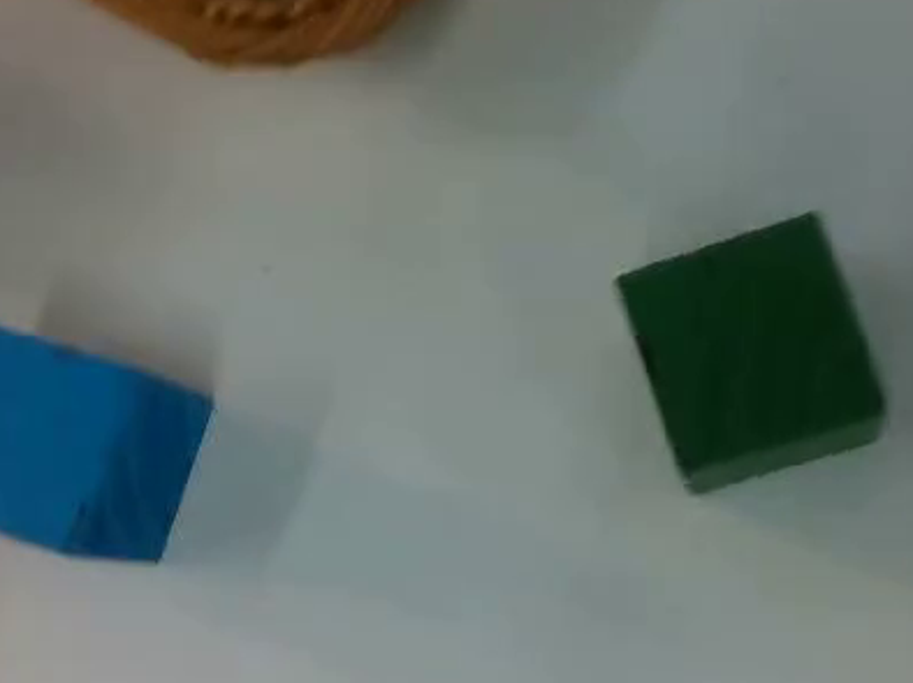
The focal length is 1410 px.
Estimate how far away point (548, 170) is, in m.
0.378
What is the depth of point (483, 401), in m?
0.374
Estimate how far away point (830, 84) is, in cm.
36.8
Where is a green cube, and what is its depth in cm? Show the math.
Pixel: (749, 350)
Opposite edges: (652, 389), (861, 320)
Apparent size = √((861 − 652)² + (389 − 320)²) = 220 px
True size ≈ 4.8 cm
Depth = focal length × true size / apparent size = 1410 × 4.8 / 220 = 30.8 cm
